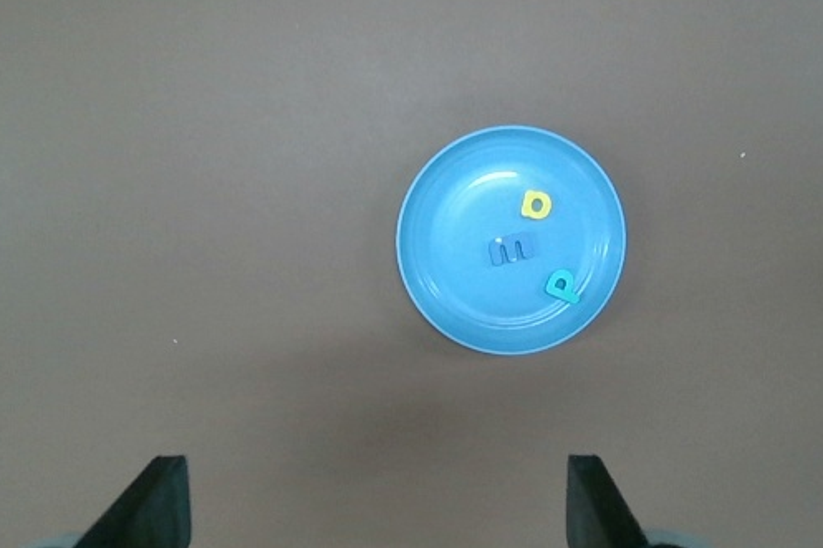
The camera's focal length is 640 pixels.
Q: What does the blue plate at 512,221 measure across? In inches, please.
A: 7.8
